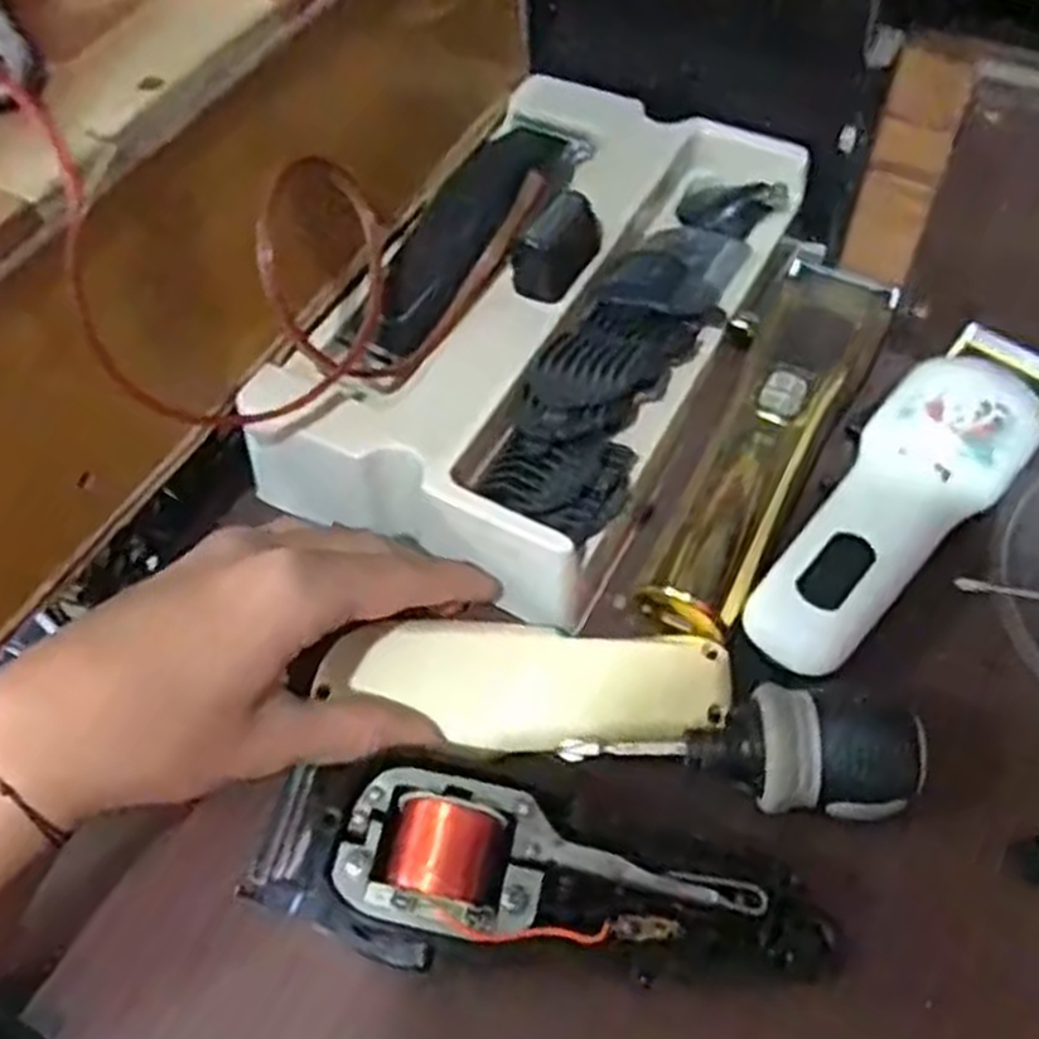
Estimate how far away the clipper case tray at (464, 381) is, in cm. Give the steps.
Endpoints: (761, 134), (507, 610)
Actual size ≈ 21.5 cm
Size in pixels = √((761 - 507)² + (610 - 134)²) = 540 px
Focal length ≈ 1000 px
Depth = focal length · actual size / size in pixels = 1000 · 21.5 / 540 = 39.8 cm
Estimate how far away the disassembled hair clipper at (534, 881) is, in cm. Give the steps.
Endpoints: (262, 839), (836, 945)
Actual size ≈ 17.0 cm
Size in pixels = √((836 - 262)² + (945 - 839)²) = 584 px
Depth = focal length · actual size / size in pixels = 1000 · 17.0 / 584 = 29.1 cm
